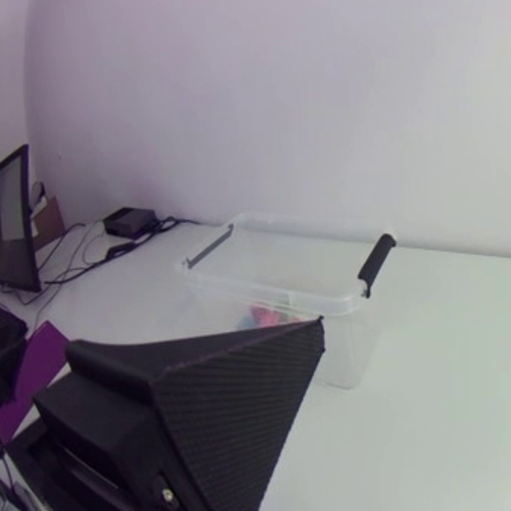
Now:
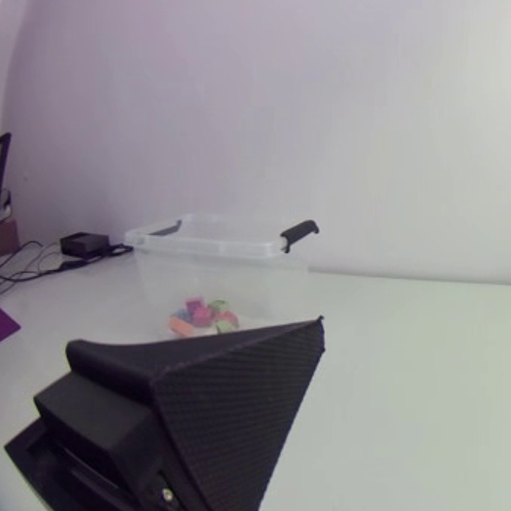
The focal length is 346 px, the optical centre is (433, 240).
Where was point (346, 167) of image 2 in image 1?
[414, 138]
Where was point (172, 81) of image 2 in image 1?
[198, 49]
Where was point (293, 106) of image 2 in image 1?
[346, 70]
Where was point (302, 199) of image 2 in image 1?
[365, 171]
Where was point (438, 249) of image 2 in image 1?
out of view
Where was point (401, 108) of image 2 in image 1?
[476, 72]
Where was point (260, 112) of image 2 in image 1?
[307, 78]
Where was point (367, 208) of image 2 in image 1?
[439, 182]
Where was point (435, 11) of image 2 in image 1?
out of view
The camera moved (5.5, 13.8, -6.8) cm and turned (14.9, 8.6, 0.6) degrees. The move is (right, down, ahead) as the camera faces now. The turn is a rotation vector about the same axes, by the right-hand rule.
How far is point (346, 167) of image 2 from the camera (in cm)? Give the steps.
Same point in image 1: (414, 138)
Lens distortion: small
With the camera's turn undone = (414, 138) rotated by (-14.9, -8.6, -0.6) degrees = (362, 230)
Shift in y = 230 - 167 = 63 px
Pixels from centre = 230 - 240 = -10 px
Depth = (focal length × move down - pixels from centre × move ahead) / shift = (346 × 13.8 - (-10) × (-6.8)) / 63 = (4774.8 - 68) / 63 = 4706.8 / 63 = 74.7 cm
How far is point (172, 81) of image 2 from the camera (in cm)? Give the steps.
Same point in image 1: (198, 49)
Lens distortion: too large to triangulate
Depth ≈ 67.4 cm
